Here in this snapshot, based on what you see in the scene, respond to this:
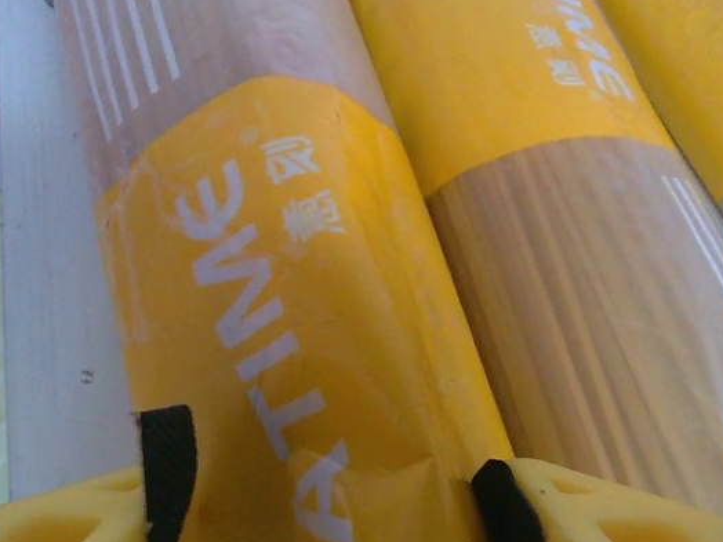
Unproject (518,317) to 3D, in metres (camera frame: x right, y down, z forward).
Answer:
(0.034, 0.010, 0.118)

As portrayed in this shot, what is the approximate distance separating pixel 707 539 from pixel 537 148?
0.286ft

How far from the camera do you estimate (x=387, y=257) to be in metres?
0.096

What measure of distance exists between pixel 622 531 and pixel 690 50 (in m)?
0.166

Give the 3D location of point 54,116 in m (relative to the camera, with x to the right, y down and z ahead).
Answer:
(-0.081, -0.041, 0.140)

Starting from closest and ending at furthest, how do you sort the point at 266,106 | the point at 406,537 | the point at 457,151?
the point at 406,537 → the point at 266,106 → the point at 457,151

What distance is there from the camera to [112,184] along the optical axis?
0.116 meters

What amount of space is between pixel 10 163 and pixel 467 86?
116 millimetres

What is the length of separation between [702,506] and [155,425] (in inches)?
3.86

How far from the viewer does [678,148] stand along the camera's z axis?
18.1cm

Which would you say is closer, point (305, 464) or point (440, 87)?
point (305, 464)

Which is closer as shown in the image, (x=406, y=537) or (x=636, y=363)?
(x=406, y=537)

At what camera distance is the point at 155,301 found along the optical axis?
9.9cm

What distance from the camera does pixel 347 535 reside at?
7.6cm

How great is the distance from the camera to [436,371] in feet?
0.300

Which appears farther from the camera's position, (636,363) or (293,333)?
(636,363)

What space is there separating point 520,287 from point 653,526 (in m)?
0.056

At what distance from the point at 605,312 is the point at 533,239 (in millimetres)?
21

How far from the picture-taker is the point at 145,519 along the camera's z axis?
71 mm

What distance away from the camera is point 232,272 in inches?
3.64

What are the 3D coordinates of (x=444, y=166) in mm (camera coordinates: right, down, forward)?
(20, -25, 133)

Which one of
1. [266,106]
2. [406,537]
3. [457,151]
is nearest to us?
[406,537]

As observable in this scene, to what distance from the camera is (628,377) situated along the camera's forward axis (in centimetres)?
11.0
